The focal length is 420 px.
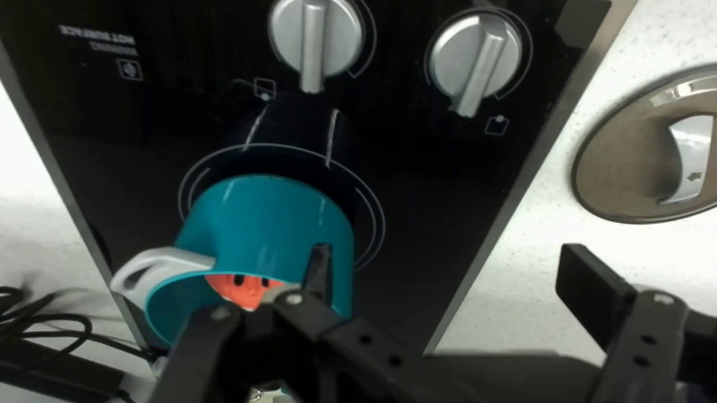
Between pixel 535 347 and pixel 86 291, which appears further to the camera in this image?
pixel 535 347

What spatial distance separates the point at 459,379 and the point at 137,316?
1.320 ft

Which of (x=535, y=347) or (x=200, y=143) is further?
(x=535, y=347)

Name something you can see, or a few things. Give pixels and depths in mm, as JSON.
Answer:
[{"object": "pot", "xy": [270, 226], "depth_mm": 220}]

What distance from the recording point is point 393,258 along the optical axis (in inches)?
12.53

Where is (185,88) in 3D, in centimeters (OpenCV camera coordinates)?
(-9.2, -6.0, 22.3)

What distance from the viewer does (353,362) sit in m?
0.085

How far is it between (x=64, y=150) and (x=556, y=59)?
28.4 centimetres

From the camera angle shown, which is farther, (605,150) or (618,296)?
(605,150)

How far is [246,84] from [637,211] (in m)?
0.249

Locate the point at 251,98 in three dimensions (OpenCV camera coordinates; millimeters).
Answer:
(-57, -55, 225)

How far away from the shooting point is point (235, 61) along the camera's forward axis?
0.211m

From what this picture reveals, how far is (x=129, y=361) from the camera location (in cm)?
48.0

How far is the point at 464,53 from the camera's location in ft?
0.618

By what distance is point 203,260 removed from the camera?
0.197 m

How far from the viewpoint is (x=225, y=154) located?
25.3 cm

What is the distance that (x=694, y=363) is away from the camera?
11.2 centimetres

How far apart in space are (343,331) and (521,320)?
329 mm
